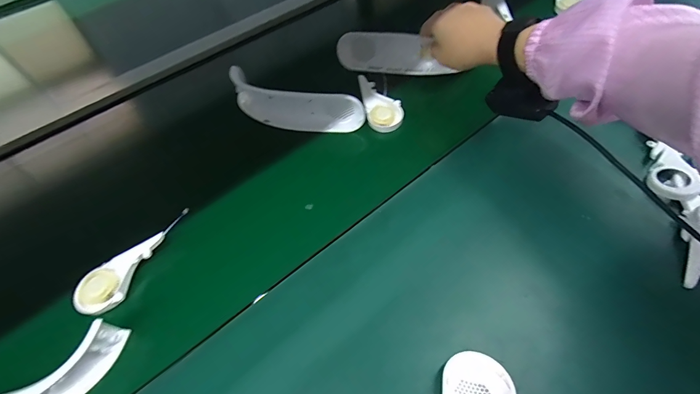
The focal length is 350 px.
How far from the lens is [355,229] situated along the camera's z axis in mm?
469

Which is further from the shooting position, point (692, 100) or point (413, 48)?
point (413, 48)

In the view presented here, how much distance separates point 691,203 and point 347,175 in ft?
1.215

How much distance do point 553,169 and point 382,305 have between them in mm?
268

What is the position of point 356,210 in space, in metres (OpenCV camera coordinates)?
(0.009, 0.019, 0.479)

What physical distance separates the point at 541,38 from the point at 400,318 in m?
0.348

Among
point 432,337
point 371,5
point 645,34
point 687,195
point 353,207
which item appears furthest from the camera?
point 371,5

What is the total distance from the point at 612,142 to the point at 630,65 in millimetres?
164

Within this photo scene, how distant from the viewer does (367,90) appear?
479 millimetres

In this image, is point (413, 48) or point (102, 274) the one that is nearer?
point (102, 274)

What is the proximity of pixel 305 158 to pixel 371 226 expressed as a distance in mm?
129

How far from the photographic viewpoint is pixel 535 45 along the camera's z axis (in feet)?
1.059

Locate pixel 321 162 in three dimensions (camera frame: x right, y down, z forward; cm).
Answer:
(-3.9, -4.7, 47.3)

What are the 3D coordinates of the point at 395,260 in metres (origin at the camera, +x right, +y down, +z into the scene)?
(0.061, 0.085, 0.459)

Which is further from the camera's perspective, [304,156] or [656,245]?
[304,156]

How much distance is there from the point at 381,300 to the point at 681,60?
1.216 feet

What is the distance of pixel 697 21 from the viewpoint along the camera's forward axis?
0.254 meters

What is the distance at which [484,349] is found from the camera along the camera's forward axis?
409mm

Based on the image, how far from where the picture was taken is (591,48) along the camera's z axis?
0.282 metres

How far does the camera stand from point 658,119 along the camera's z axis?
270 mm

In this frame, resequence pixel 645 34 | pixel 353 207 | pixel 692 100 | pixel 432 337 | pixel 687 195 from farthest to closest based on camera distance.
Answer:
1. pixel 353 207
2. pixel 432 337
3. pixel 687 195
4. pixel 645 34
5. pixel 692 100

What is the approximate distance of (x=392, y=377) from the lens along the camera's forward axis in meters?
0.423

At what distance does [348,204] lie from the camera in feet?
1.573
